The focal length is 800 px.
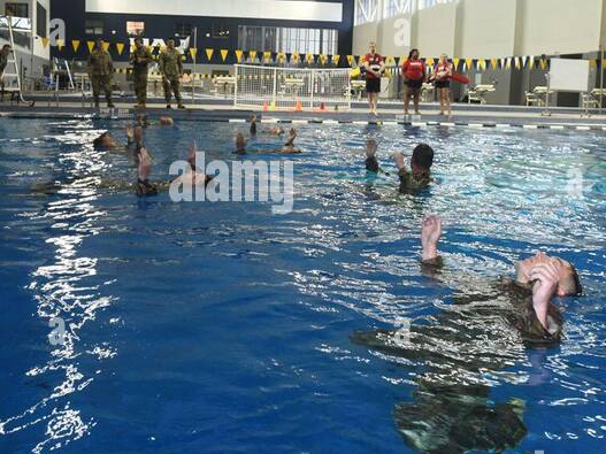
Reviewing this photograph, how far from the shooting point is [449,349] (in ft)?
11.1

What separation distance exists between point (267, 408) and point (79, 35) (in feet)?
134

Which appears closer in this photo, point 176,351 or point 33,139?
point 176,351

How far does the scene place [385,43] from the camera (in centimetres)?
3917

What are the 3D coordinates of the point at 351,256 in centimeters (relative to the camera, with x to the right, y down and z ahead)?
(30, 19, 514)

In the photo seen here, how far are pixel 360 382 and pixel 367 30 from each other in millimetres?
40897

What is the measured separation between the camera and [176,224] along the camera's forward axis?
233 inches

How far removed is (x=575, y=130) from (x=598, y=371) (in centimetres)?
1538

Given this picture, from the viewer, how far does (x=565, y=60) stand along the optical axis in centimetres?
2391

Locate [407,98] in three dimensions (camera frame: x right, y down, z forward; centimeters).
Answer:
(234, -294, 1855)

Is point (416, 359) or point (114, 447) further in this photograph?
point (416, 359)

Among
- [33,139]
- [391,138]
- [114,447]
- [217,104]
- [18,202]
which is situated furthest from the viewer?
[217,104]

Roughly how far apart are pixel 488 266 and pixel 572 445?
2619 millimetres

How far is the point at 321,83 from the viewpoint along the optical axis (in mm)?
25590

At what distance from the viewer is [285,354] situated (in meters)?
3.29

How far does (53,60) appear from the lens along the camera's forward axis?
36.9 metres

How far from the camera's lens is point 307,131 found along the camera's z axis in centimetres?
1514

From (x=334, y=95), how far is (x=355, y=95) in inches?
159

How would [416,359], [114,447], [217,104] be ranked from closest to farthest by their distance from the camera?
[114,447]
[416,359]
[217,104]

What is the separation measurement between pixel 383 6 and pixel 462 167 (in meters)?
30.7

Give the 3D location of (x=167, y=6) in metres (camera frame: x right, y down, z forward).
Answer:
(-7.11, -11.44, 41.01)

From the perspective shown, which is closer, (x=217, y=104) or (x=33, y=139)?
(x=33, y=139)

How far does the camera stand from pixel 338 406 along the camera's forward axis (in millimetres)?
2787
